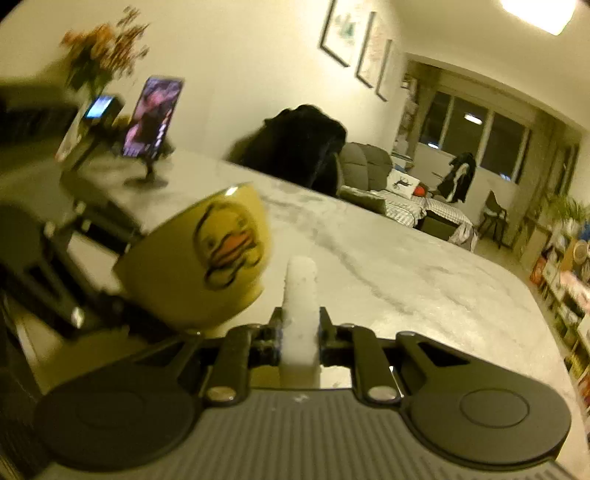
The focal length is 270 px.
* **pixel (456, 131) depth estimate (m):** 3.58
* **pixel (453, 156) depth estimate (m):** 3.66
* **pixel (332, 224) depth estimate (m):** 0.45
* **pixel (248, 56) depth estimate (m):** 1.04
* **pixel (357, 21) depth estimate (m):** 1.56
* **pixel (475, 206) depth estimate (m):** 3.73
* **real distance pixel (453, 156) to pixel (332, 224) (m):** 4.17
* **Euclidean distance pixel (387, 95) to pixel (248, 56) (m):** 2.40
